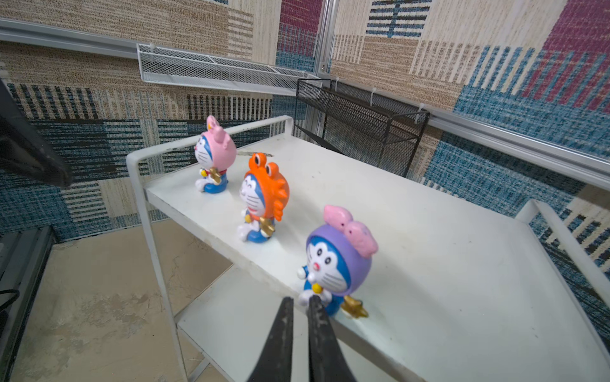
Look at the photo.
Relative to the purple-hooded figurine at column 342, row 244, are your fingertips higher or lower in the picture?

Lower.

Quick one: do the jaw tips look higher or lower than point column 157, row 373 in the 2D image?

Higher.

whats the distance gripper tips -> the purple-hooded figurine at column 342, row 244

0.036 m.

